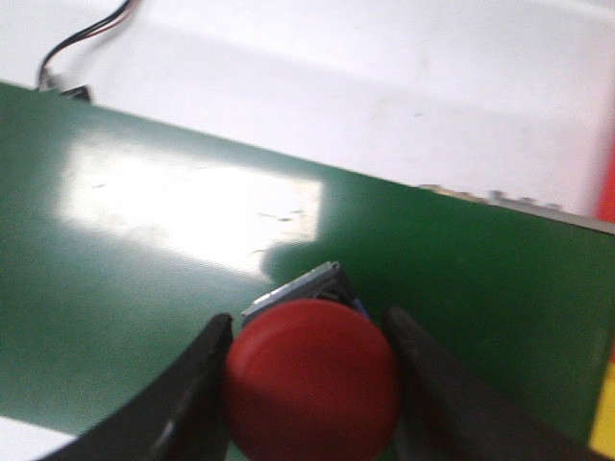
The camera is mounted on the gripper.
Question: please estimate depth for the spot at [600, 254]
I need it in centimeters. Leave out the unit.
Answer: 22.1

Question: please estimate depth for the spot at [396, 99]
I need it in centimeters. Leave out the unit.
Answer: 30.1

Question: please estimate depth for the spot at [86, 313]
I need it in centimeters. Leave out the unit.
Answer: 21.9

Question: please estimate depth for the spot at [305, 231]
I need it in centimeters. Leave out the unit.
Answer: 22.1

